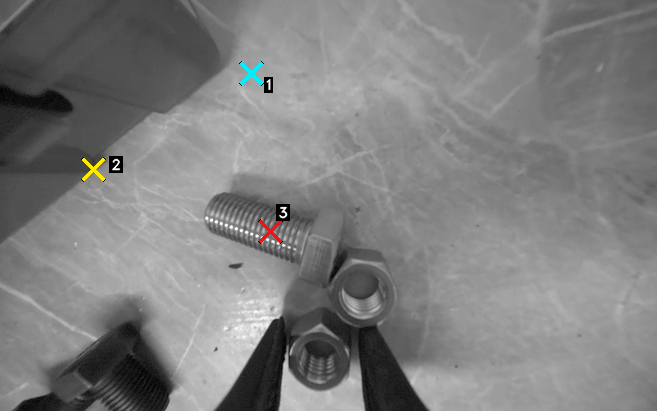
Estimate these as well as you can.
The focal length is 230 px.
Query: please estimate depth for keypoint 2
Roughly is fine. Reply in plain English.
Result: Somewhere near 98mm.
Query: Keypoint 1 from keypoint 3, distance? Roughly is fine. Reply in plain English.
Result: Just about 58mm.
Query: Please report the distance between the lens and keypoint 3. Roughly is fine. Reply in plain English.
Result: About 79mm from the camera.
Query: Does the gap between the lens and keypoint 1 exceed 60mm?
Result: yes
